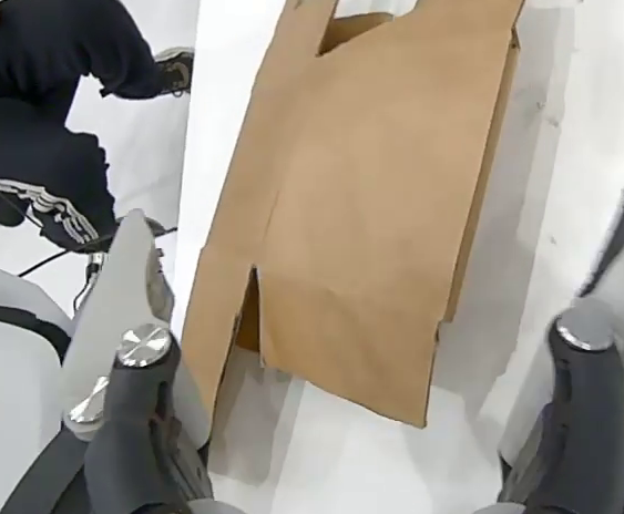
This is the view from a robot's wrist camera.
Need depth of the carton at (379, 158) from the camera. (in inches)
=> 6 inches
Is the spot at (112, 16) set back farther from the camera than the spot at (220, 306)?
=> yes
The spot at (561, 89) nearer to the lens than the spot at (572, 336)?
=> no
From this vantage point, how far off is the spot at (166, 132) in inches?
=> 65 inches
